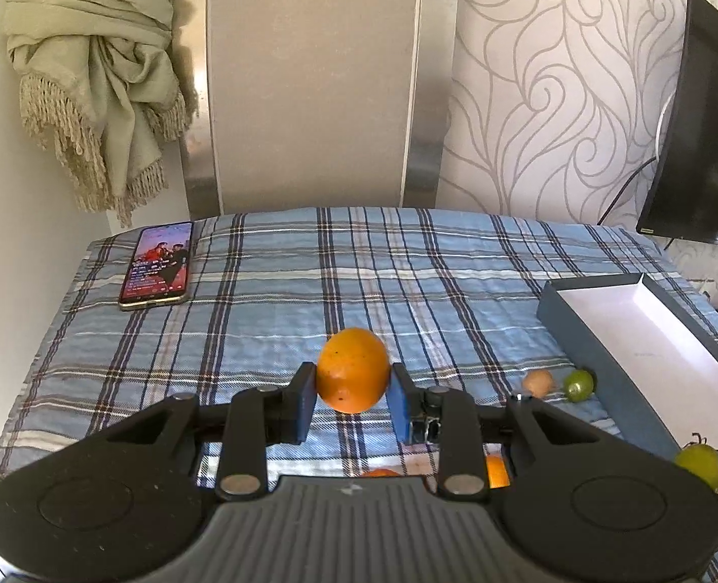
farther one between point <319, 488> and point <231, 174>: Point <231, 174>.
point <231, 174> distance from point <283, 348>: 338mm.
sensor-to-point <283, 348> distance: 310mm.
